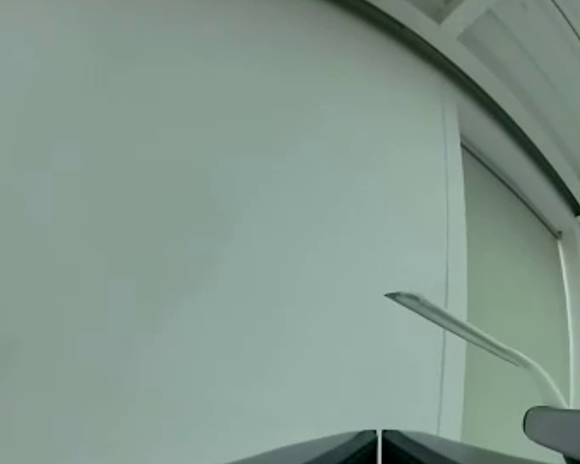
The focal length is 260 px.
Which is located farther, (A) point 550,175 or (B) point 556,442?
(A) point 550,175

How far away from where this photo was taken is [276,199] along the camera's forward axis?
578 millimetres

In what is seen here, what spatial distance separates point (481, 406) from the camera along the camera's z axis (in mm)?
613

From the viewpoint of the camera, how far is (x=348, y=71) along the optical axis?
0.88 metres

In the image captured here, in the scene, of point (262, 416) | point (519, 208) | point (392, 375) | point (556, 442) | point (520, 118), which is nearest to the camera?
point (556, 442)

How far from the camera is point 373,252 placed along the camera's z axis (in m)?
0.59

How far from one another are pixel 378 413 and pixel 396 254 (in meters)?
0.39

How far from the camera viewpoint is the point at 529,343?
837mm

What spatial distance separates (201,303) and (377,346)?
36.0 centimetres

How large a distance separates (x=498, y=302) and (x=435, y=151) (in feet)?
2.39

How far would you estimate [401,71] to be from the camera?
1.03 meters

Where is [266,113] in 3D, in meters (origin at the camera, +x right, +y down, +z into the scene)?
(-0.068, -0.293, 0.674)

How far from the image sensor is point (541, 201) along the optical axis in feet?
4.48

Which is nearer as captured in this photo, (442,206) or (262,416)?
(262,416)

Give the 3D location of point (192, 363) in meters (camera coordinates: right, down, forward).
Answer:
(-0.174, 0.205, 0.406)

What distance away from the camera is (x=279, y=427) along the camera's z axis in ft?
1.26

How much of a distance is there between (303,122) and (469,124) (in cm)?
112.8

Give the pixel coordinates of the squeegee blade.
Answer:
(478,334)
